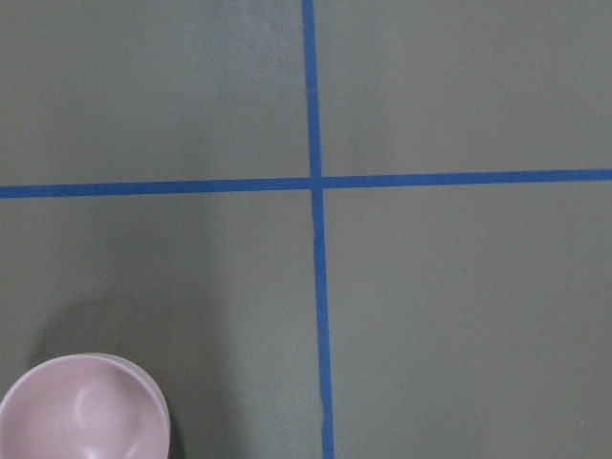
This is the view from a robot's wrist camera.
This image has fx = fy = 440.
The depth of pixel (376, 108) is 15.1 in.
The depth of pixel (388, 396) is 15.0 in.
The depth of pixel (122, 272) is 14.5 in.
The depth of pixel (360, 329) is 15.0 in.
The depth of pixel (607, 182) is 15.6 in.
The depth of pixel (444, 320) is 15.2 in.
